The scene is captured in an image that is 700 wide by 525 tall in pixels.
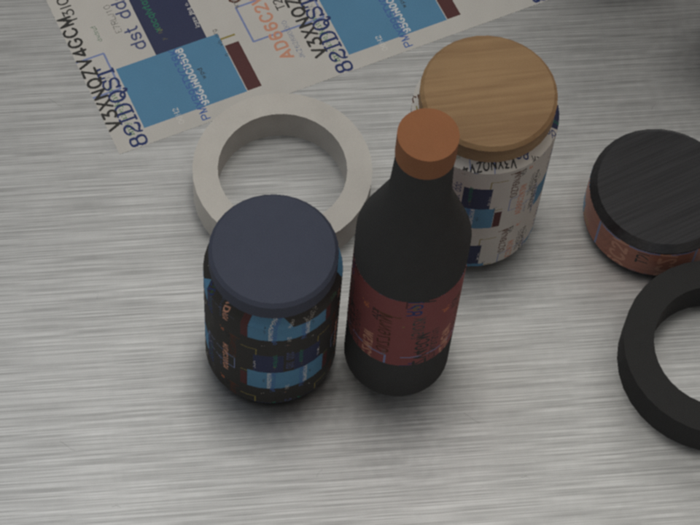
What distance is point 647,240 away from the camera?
1.204m

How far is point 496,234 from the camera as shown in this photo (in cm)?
119.4

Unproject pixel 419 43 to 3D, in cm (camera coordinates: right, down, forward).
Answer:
(4.3, -13.6, 130.5)

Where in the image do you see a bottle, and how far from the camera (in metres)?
(409, 262), 1.059 metres

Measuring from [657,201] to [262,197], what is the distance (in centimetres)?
24.9

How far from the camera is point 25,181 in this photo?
1244 mm

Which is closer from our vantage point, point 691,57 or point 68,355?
point 68,355

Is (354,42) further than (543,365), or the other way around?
(354,42)

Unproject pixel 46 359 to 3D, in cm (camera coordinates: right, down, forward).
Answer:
(-17.2, 5.5, 118.9)

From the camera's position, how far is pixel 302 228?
1.103 meters

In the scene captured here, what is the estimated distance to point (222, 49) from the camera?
1.296 m

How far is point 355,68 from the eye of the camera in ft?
4.244

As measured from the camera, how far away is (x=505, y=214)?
1.176 metres

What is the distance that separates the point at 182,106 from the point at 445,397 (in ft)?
0.809

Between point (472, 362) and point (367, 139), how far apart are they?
16.0cm

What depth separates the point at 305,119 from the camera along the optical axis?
124.8cm

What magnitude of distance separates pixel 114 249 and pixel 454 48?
237 mm

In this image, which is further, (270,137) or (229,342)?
(270,137)
